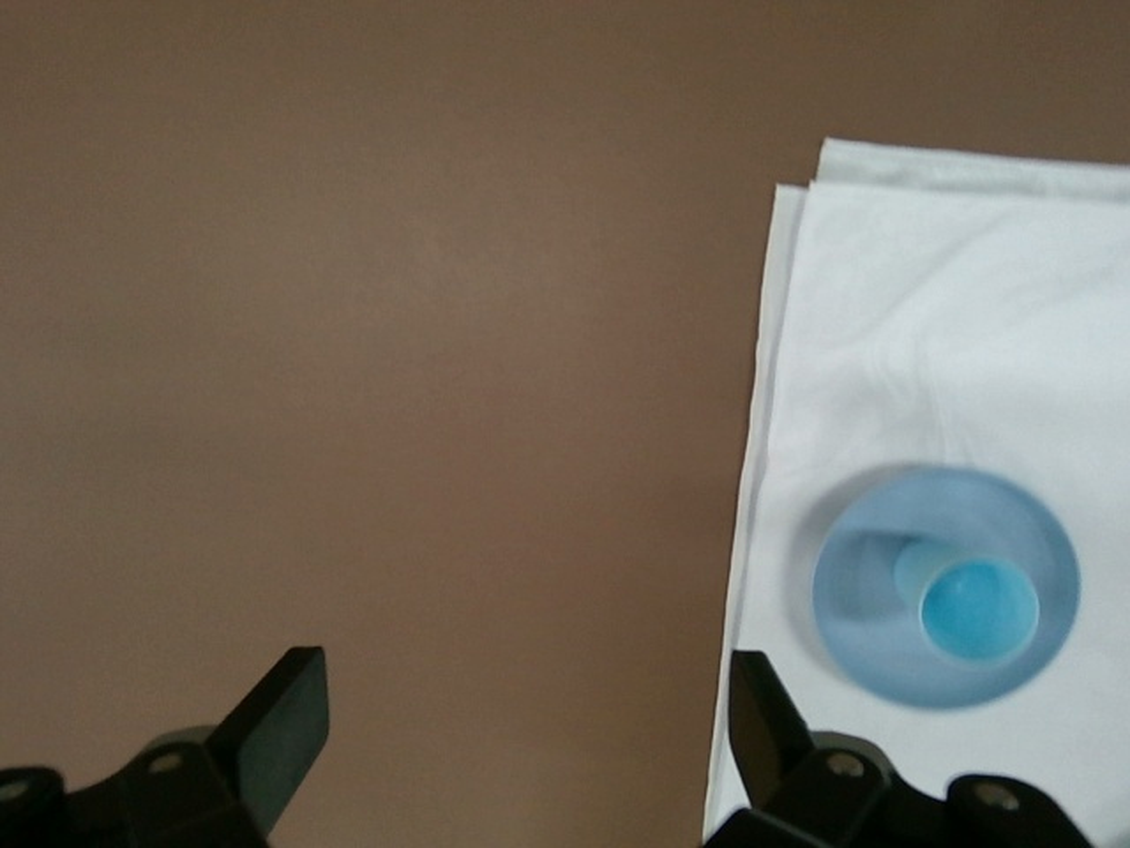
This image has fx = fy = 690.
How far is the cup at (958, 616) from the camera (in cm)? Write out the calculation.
Real size ≈ 7.4 cm
Edge pixels: (948, 653), (977, 555)
Size in pixels = sqrt((977 - 948)^2 + (653 - 555)^2) = 102 px
Depth = focal length * real size / size in pixels = 690 * 7.4 / 102 = 50.1 cm
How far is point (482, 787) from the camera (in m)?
0.62
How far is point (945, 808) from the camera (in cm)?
10.1
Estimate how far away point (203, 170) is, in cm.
57.1
